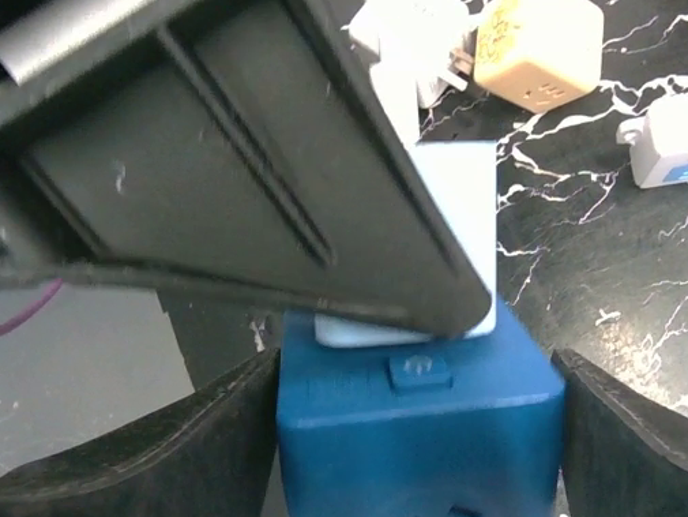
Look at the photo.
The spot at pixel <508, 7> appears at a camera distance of 345 mm.
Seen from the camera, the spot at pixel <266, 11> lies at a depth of 103 mm.
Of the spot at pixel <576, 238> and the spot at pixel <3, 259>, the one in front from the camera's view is the spot at pixel <3, 259>.
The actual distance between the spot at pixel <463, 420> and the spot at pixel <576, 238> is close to 288 mm.
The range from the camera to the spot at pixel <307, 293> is 115 mm.
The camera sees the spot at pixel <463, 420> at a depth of 111 mm.
